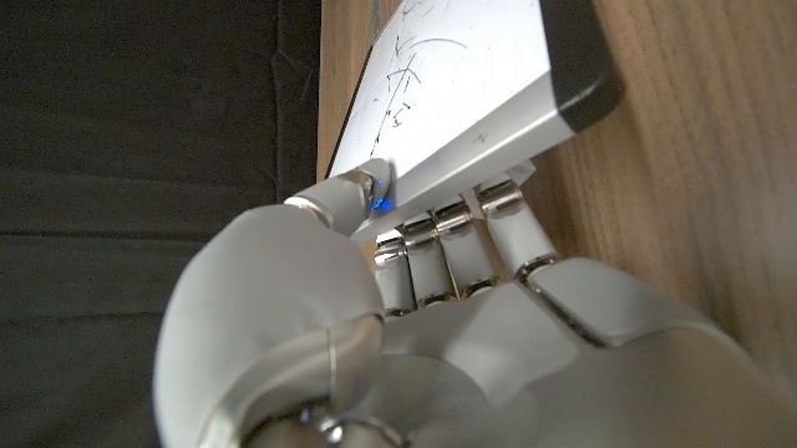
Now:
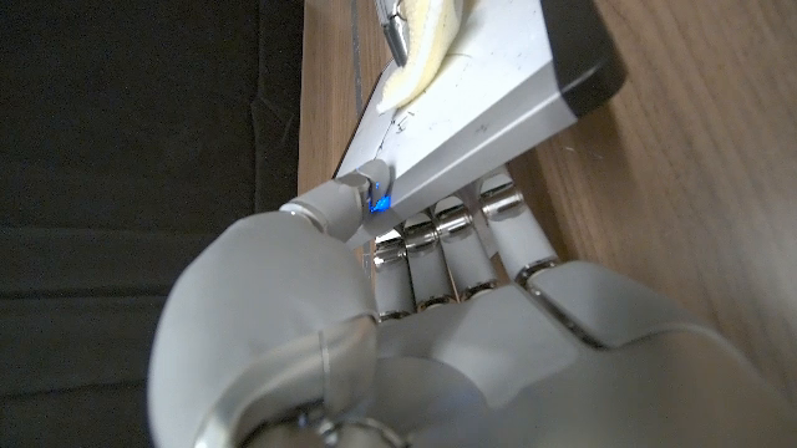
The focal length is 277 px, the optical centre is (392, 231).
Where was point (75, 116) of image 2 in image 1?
[107, 69]
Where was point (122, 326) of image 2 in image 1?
[161, 268]
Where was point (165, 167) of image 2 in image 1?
[191, 122]
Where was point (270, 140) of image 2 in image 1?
[290, 96]
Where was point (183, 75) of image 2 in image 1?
[204, 27]
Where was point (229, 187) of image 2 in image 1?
[251, 143]
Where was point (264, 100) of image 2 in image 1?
[283, 54]
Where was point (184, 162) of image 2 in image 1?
[209, 117]
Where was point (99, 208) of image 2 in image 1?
[134, 160]
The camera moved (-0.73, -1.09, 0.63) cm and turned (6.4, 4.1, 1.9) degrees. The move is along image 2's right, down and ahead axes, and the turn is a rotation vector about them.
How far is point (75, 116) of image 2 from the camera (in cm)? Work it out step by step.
Match in image 1: (107, 69)
Lens distortion: small, but non-square pixels can throw off triangulation
Depth by eye ~ 42.8 cm
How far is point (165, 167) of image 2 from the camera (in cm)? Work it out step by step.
Match in image 1: (191, 122)
Lens distortion: small, but non-square pixels can throw off triangulation
Depth by eye ~ 47.8 cm
